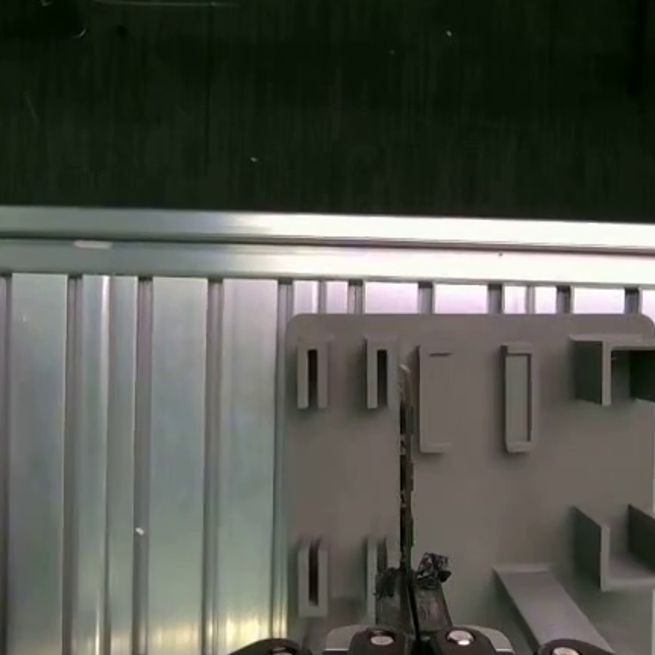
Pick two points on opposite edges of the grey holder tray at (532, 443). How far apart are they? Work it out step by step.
Real span ≈ 20.8 cm
Edge pixels: (285, 487), (652, 487)
Span in pixels = 652 − 285 = 367 px
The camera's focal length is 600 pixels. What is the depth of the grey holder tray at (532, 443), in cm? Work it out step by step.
Depth = focal length × real span / span in pixels = 600 × 20.8 / 367 = 34.0 cm
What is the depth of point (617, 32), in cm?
117.4
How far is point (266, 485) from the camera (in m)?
0.341
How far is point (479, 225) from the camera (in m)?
0.342
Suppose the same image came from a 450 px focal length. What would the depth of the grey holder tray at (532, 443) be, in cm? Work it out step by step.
Depth = focal length × real span / span in pixels = 450 × 20.8 / 367 = 25.5 cm
